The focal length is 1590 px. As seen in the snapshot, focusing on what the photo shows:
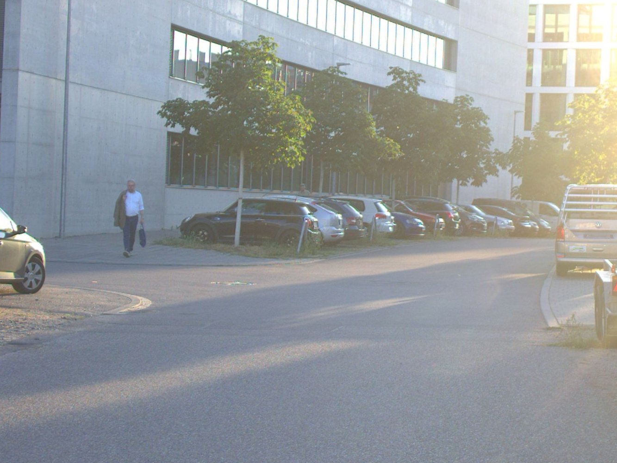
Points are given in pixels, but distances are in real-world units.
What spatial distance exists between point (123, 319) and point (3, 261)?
90.3 inches

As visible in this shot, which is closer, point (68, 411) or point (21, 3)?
point (68, 411)

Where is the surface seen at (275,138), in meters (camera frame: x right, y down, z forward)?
(-0.87, -2.43, 41.57)

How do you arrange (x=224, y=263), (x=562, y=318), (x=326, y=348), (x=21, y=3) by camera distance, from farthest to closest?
(x=21, y=3)
(x=224, y=263)
(x=562, y=318)
(x=326, y=348)

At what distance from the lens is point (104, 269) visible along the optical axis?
109ft

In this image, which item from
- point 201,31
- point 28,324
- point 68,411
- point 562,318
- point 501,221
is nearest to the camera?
point 68,411

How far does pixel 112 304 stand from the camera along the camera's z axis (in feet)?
78.5

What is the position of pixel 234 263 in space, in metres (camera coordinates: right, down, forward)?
(-1.70, 0.74, 36.84)

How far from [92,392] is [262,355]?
3872 millimetres

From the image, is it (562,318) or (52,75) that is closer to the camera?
(562,318)

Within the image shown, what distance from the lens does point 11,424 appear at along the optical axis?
1115cm

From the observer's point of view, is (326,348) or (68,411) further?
(326,348)

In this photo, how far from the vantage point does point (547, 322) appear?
21.8m

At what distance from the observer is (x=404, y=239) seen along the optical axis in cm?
5135

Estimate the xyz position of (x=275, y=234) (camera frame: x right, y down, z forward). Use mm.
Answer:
(-903, 82, 42919)

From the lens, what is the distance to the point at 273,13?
60.8 m

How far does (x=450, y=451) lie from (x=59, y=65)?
108 feet

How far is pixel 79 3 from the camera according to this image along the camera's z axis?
4299 centimetres

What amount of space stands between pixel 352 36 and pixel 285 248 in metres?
30.2

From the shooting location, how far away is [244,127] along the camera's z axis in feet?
133

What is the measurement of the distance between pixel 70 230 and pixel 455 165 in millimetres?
30807

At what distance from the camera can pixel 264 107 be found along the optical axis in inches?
1593

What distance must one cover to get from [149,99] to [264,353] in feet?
108
